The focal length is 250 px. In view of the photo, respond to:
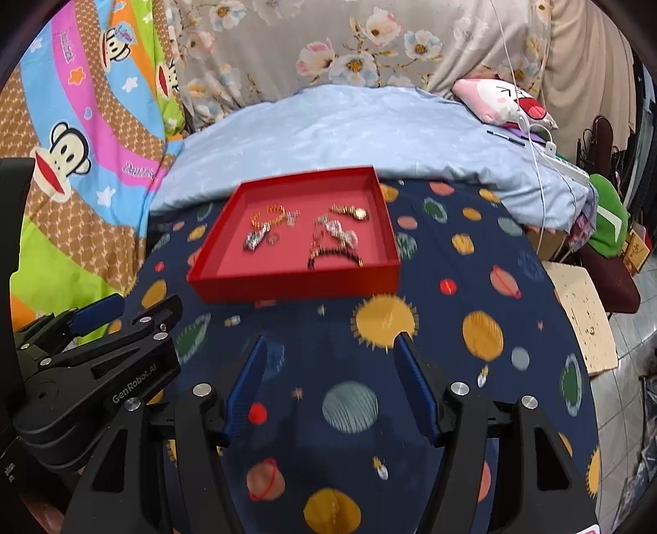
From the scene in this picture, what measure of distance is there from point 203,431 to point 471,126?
95.0cm

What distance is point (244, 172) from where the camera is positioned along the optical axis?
0.49m

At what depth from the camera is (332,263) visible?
0.32 metres

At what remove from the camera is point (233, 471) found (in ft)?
0.55

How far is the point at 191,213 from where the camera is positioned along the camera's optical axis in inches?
19.17

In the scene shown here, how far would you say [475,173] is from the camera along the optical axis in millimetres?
420

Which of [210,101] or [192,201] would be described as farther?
[210,101]

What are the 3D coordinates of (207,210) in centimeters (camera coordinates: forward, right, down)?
(47.8, -25.7, -13.8)

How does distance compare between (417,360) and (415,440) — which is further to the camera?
(415,440)

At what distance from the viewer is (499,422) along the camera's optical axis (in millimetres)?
61

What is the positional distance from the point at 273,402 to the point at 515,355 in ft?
0.82

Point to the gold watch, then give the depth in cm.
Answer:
(351, 212), 38.1 cm

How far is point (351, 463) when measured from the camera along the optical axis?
0.558ft

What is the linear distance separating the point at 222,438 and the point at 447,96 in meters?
1.31

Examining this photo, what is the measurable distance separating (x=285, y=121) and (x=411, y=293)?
77.4 centimetres

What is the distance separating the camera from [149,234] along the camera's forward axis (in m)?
0.49

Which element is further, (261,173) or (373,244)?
(261,173)

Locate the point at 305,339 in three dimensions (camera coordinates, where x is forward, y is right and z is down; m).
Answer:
(0.256, -0.025, 0.065)
